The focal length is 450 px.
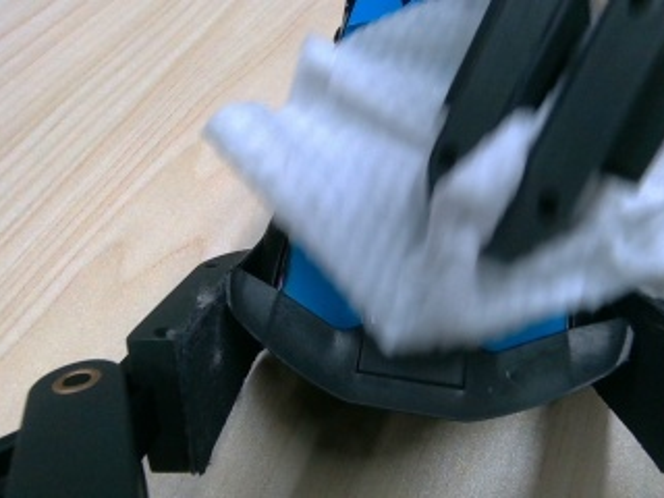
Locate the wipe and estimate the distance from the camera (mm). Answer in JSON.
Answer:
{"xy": [378, 218], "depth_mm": 69}

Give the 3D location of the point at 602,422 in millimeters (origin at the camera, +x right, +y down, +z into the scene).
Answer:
(58, 37, 92)

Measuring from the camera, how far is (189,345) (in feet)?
0.215

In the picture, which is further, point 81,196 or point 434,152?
point 81,196

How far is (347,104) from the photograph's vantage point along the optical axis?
0.072 meters

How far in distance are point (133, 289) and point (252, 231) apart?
0.035m

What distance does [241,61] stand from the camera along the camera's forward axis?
0.167 metres

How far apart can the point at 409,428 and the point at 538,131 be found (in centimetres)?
7.0

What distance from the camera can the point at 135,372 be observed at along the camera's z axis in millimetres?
64

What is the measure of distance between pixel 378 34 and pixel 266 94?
0.092 metres

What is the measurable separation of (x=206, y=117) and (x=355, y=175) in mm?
102

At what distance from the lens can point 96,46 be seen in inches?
7.19

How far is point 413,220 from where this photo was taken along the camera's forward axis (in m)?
0.068

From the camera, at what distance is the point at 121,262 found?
5.14 inches

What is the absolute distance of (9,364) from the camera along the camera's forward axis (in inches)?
4.72

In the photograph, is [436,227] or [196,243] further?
[196,243]

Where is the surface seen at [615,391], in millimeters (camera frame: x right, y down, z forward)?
(49, 25, 74)

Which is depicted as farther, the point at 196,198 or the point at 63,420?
the point at 196,198
